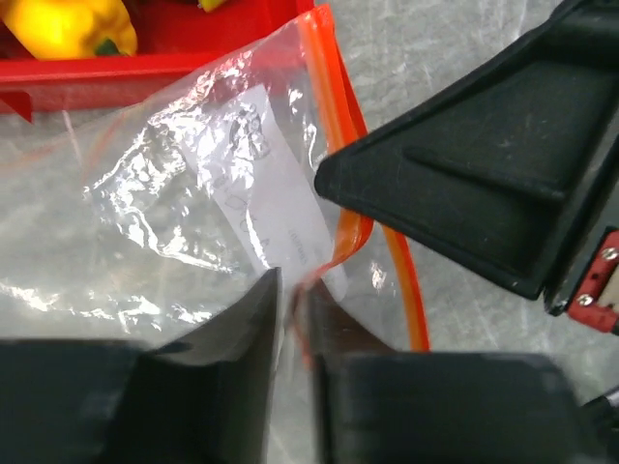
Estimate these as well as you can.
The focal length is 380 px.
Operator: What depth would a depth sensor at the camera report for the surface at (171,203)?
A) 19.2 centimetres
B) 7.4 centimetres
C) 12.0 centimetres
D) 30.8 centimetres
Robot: D
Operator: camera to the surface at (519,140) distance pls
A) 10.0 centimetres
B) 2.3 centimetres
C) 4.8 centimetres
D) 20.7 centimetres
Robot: A
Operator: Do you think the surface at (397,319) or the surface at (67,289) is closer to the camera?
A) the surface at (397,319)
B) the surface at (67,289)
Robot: B
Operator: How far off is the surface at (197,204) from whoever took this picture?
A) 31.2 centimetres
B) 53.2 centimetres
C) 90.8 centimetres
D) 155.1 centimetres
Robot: A
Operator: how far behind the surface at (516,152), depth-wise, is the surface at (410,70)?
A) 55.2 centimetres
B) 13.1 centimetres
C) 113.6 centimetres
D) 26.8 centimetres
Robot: D
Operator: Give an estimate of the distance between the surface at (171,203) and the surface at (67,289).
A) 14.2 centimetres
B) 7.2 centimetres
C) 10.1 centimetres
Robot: C
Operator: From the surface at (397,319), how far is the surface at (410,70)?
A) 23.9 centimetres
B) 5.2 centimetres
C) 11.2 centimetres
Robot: A
